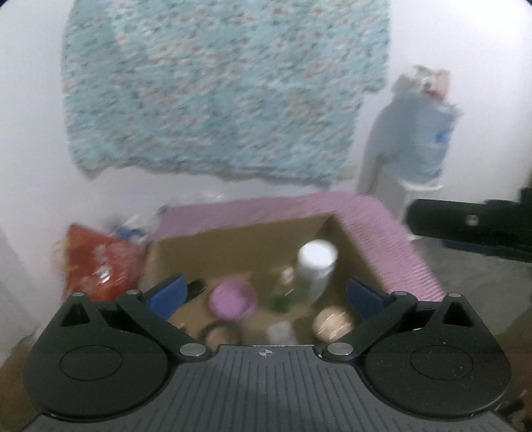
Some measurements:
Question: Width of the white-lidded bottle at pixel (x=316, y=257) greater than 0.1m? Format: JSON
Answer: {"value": false}

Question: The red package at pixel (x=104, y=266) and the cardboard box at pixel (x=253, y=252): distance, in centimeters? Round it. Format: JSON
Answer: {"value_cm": 57}

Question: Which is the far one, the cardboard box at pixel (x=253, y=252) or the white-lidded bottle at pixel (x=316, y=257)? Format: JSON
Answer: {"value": "cardboard box"}

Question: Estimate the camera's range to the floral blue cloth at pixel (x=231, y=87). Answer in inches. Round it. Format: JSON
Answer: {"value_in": 32}

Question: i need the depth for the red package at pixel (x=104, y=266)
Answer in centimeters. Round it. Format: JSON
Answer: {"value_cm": 67}

